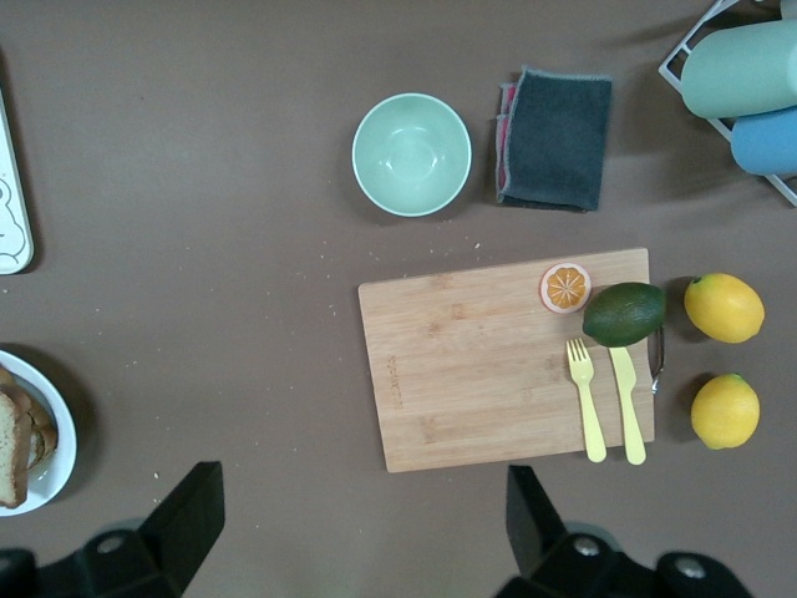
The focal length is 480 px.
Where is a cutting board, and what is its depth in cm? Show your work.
Pixel: (506, 354)
Opposite edges: (501, 266), (527, 458)
Apparent size = √((527 - 501)² + (458 - 266)²) = 194 px
True size ≈ 23.8 cm
Depth = focal length × true size / apparent size = 480 × 23.8 / 194 = 58.9 cm
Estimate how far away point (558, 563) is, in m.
0.10
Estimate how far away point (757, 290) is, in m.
0.55
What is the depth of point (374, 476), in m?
0.61
